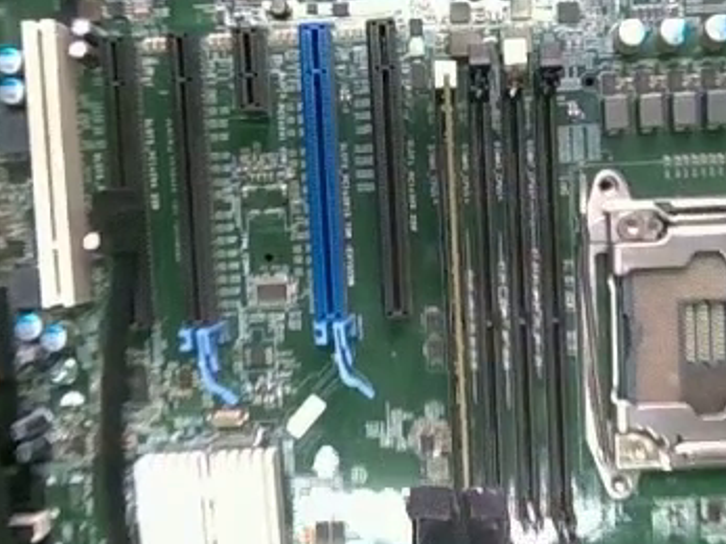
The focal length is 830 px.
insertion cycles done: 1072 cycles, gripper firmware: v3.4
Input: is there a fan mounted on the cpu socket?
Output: no, no fan on it
Input: what depth is the point at (59,522) at
Output: 275 mm
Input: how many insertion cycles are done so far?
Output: 1072 insertion cycles are done so far.
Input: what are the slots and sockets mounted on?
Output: a green circuit board
Input: Tell me the distance from the viewpoint to the ram at (455,293).
Output: 255 mm
Input: Say the depth of the empty CPU socket at (712,327).
Output: 251 mm
Input: In this picture, how far from the camera is the point at (59,316)?
Output: 269 mm
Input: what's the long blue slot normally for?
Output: plugging in an expansion card
